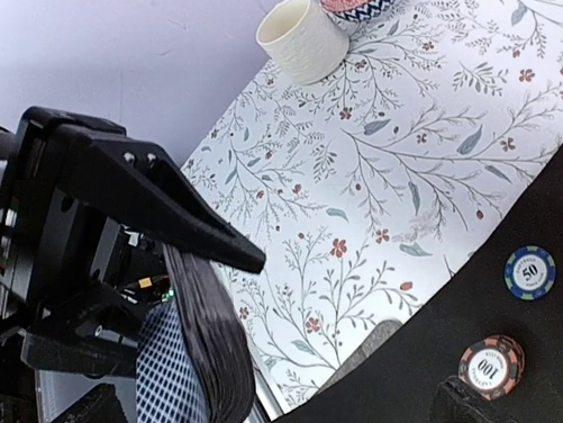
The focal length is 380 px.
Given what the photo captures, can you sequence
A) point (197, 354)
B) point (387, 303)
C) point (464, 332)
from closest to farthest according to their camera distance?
point (197, 354)
point (464, 332)
point (387, 303)

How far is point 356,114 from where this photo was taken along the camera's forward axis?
0.419 m

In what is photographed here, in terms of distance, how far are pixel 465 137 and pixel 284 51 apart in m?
0.244

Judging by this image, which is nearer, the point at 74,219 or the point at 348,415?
the point at 74,219

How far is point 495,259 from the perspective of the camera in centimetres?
26.0

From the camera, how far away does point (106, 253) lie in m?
0.179

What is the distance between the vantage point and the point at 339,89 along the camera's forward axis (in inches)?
17.90

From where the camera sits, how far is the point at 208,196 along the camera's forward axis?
1.772 ft

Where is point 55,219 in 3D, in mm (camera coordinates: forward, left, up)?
(122, 82, -3)

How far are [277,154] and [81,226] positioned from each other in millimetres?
345

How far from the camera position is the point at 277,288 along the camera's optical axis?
0.391 meters

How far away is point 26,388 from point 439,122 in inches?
158.19

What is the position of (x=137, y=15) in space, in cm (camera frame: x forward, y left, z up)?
(52.0, 22.5, 30.9)

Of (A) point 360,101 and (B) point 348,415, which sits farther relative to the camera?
(A) point 360,101

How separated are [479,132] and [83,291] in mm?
330

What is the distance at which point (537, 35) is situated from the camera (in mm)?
298

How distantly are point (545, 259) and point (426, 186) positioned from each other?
12.7 centimetres

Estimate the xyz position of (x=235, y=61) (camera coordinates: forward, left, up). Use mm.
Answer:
(636, 80, 264)

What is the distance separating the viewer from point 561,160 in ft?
0.811

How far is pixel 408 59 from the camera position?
40.1cm

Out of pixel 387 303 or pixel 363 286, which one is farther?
pixel 363 286

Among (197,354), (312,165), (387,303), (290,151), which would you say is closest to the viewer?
(197,354)

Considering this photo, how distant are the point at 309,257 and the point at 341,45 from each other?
10.82 inches
